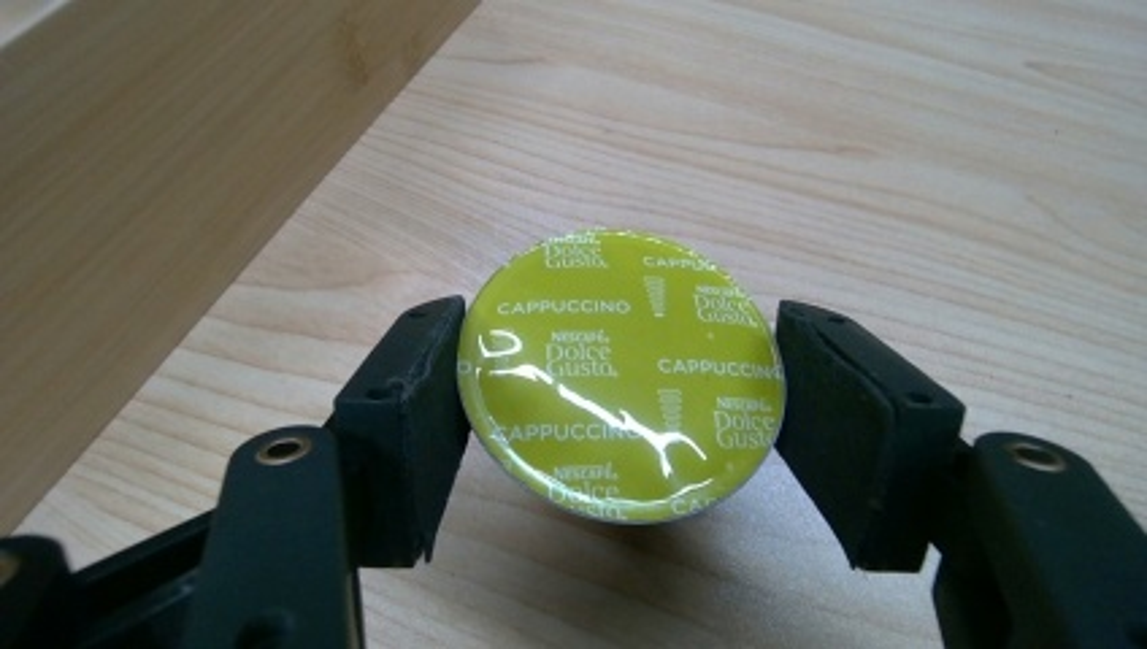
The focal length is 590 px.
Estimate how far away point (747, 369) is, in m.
0.083
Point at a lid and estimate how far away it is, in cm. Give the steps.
Location: (623, 377)
Endpoints: (461, 375), (780, 375)
Apparent size = 780 - 461 = 319 px
Actual size ≈ 4.5 cm
Depth = focal length * actual size / apparent size = 590 * 4.5 / 319 = 8.3 cm
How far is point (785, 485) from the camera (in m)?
0.133
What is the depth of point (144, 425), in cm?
14.5
